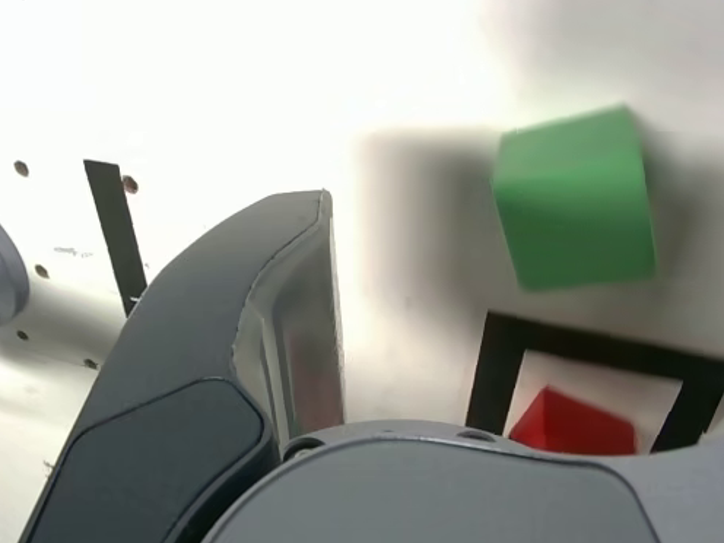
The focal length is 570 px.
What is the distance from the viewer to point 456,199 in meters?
0.216

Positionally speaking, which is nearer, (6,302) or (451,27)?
(451,27)

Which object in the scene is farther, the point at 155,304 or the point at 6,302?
the point at 6,302

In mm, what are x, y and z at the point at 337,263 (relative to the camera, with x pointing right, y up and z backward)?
(-11, 4, -250)

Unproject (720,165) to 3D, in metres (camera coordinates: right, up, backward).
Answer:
(0.113, 0.034, -0.185)

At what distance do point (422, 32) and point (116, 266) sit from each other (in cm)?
19.8

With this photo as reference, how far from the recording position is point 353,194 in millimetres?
228

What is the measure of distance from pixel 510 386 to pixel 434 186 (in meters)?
0.103

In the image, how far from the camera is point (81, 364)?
353mm

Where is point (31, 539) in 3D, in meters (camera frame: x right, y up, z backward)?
(-0.036, -0.029, -0.060)

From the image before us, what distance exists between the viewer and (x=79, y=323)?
0.328m

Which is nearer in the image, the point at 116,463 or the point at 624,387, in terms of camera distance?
the point at 116,463

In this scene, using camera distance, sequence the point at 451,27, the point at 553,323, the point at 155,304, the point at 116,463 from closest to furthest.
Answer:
the point at 116,463
the point at 155,304
the point at 451,27
the point at 553,323

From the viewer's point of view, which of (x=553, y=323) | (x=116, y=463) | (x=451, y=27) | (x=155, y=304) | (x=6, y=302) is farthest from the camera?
(x=6, y=302)

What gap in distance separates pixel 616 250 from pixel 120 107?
0.198 metres

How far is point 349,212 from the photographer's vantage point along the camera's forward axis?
0.763 ft

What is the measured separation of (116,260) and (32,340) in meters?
0.118

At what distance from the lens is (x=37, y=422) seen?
414mm

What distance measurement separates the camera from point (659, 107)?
179 millimetres

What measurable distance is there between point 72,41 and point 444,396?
0.227 m

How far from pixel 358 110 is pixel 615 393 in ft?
0.524

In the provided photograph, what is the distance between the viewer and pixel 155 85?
0.732 feet

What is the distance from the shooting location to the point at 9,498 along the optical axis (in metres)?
0.512
